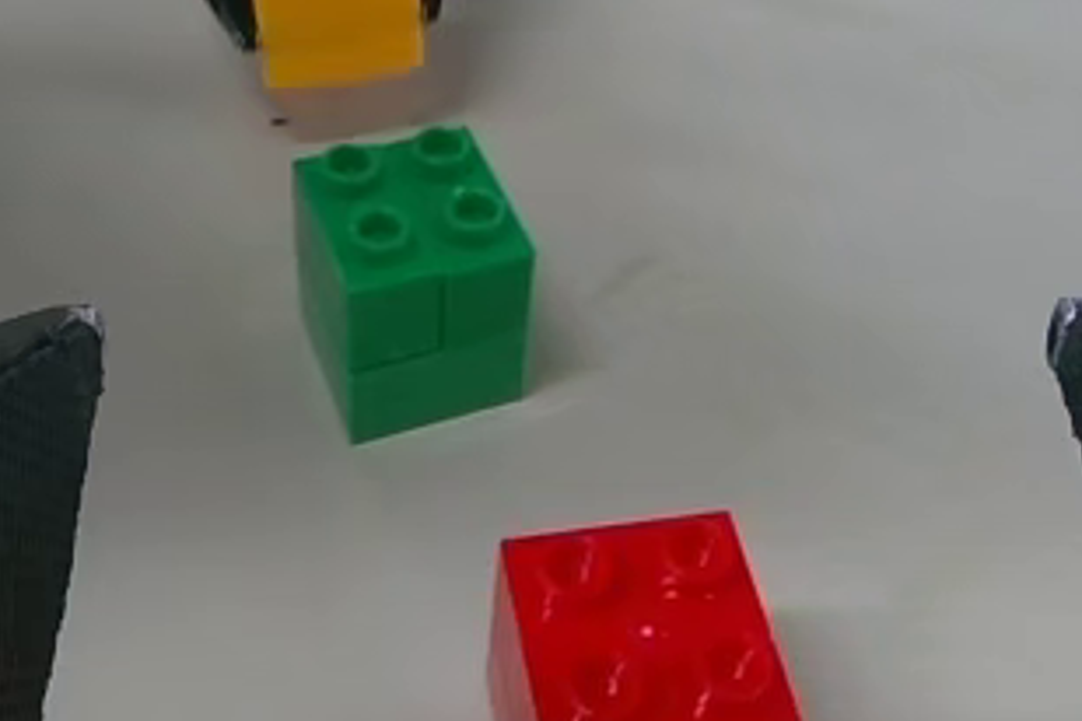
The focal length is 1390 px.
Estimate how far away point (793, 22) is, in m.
0.264
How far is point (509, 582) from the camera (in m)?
0.144
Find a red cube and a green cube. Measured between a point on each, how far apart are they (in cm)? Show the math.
Red cube: at (642, 691), depth ≈ 13.5 cm
Green cube: at (414, 253), depth ≈ 17.9 cm
Gap in the image plane ≈ 4.7 cm
Depth gap = 17.9 - 13.5 = 4.4 cm
Straight-line distance = √(gap in the image plane² + depth gap²) = √(4.7² + 4.4²) = 6.4 cm
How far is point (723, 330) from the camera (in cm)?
21.2
